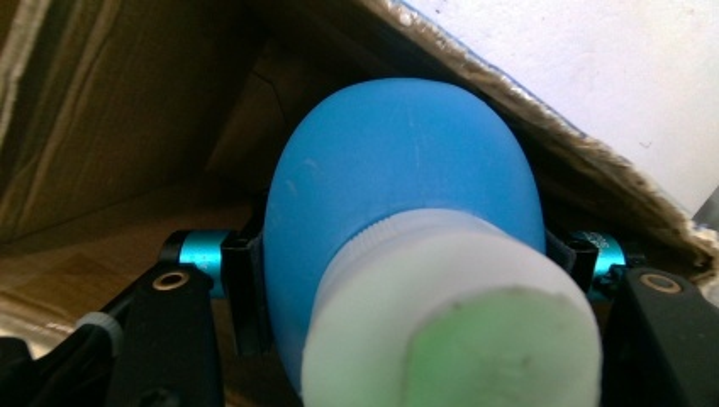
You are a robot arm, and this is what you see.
Using depth, how far is the spot at [39, 48] from the box seen at [128, 111]?
[A] 2 centimeters
[B] 9 centimeters
[C] 1 centimeter
[D] 4 centimeters
-> D
What's the depth of the box seen at [128, 111] in this frame?
[A] 12 centimeters
[B] 24 centimeters
[C] 17 centimeters
[D] 8 centimeters
-> A
Measure the spot at [572, 50] to the spot at [200, 187], straight line.
[A] 24 centimeters
[B] 16 centimeters
[C] 11 centimeters
[D] 35 centimeters
-> A
For this image, determine the depth of the spot at [572, 50].
[A] 23 centimeters
[B] 11 centimeters
-> A
Distance of the spot at [604, 111] relative to the spot at [295, 87]?
[A] 9 centimeters
[B] 13 centimeters
[C] 29 centimeters
[D] 20 centimeters
-> D
Compute the depth of the spot at [141, 80] in camera coordinates.
[A] 12 centimeters
[B] 21 centimeters
-> A
Tell which is farther away: the spot at [200, 187] or the spot at [39, 48].
[A] the spot at [200, 187]
[B] the spot at [39, 48]
-> A
